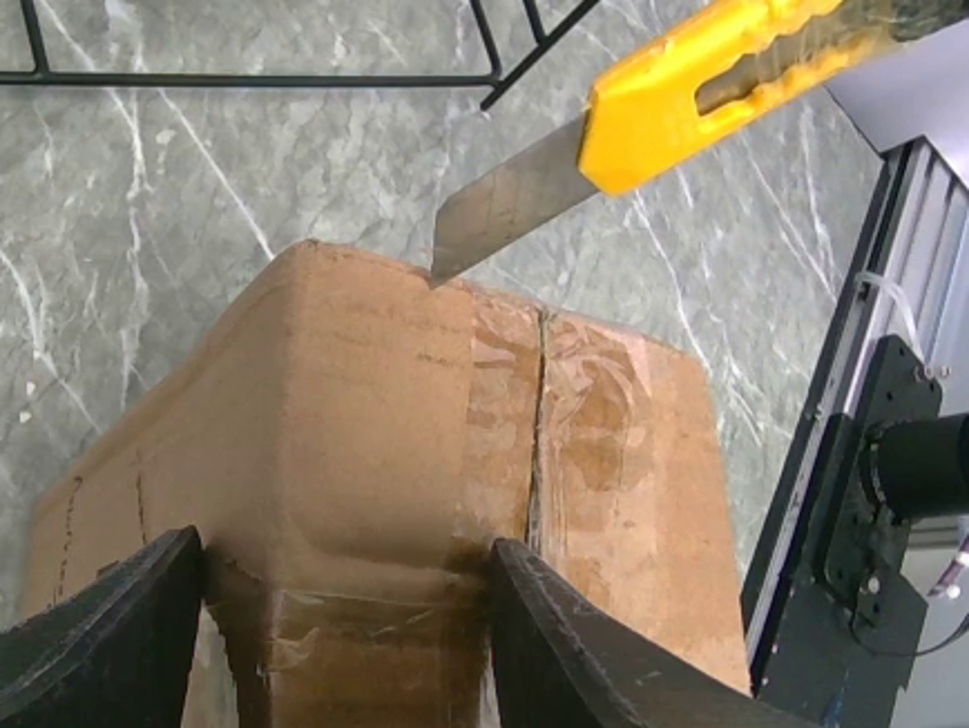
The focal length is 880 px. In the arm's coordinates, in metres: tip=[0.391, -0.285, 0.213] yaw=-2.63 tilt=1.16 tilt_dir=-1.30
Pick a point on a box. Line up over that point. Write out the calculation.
Box: at (367, 423)
Going straight down, the gripper lands at: (341, 555)
Gap right in the picture ~ -0.005 m, ignoring height (the point only appears right of the landing spot because of the viewpoint)
Gap up in the picture ~ 0.020 m
Picture right, in the arm's axes = (cos(yaw), sin(yaw)) = (cos(-2.63), sin(-2.63)) = (-0.872, -0.490)
Picture up, in the arm's axes = (-sin(yaw), cos(yaw)) = (0.490, -0.872)
Move = gap right * picture right + gap up * picture up = -0.005 * (-0.872, -0.490) + 0.020 * (0.490, -0.872) = (0.014, -0.015) m
Target = tip + move = (0.391, -0.285) + (0.014, -0.015) = (0.405, -0.300) m
Distance to move = sqrt(0.014**2 + (-0.015)**2) = 0.021 m
Lined up before the move (within 0.02 m)? 0.021 >= 0.02, so no
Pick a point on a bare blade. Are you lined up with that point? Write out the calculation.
Bare blade: at (536, 184)
Going straight down, the gripper lands at: (341, 555)
Gap right in the picture ~ 0.012 m
Gap up in the picture ~ 0.055 m
Picture right, in the arm's axes = (cos(yaw), sin(yaw)) = (cos(-2.63), sin(-2.63)) = (-0.872, -0.490)
Picture up, in the arm's axes = (-sin(yaw), cos(yaw)) = (0.490, -0.872)
Move = gap right * picture right + gap up * picture up = 0.012 * (-0.872, -0.490) + 0.055 * (0.490, -0.872) = (0.016, -0.054) m
Target = tip + move = (0.391, -0.285) + (0.016, -0.054) = (0.407, -0.339) m
Distance to move = sqrt(0.016**2 + (-0.054)**2) = 0.056 m
Lined up (within 0.02 m)? 0.056 >= 0.02, so no
